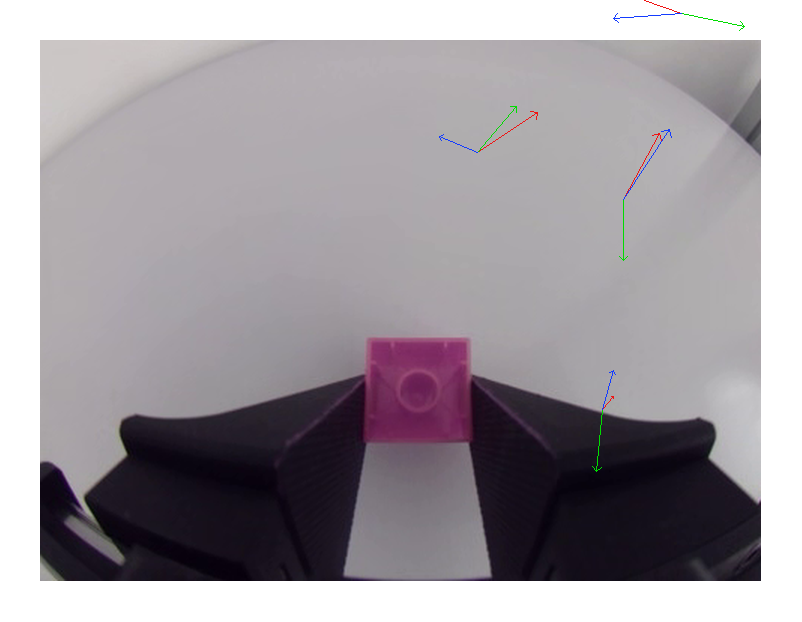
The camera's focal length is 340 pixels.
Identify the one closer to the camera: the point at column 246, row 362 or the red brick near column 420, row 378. The red brick near column 420, row 378
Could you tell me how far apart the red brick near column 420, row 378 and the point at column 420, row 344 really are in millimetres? About 10 millimetres
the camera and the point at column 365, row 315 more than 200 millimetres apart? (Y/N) N
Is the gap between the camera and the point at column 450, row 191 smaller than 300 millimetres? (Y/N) Y
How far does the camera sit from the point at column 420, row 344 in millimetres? About 100 millimetres
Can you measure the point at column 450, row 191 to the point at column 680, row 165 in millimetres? About 184 millimetres
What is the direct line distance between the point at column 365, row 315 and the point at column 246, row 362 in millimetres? About 53 millimetres
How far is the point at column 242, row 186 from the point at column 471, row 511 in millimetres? About 188 millimetres
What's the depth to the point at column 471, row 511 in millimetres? About 105 millimetres
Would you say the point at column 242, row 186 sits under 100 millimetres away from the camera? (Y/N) N
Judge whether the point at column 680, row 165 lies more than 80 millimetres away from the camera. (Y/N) Y
